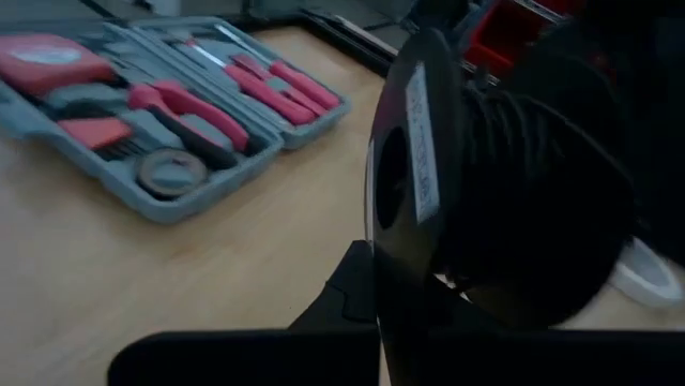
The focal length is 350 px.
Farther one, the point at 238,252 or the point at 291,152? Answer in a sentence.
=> It would be the point at 291,152.
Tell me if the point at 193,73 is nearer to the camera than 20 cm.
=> No
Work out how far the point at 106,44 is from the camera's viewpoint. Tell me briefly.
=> Roughly 30.4 cm.
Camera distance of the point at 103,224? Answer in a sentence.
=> It's roughly 20.5 cm from the lens.
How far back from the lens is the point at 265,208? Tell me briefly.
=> 26.7 cm.
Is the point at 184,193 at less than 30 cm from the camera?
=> Yes
